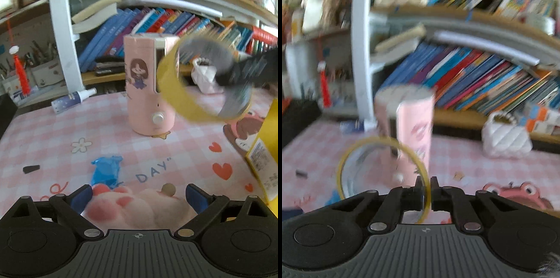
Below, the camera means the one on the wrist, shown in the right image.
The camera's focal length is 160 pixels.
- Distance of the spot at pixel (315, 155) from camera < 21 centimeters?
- no
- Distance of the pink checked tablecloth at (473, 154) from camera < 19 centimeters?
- no
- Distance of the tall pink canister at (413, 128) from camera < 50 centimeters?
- yes
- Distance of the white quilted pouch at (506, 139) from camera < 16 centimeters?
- no
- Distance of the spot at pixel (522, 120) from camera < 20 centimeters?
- no
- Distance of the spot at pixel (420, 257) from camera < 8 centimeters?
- yes
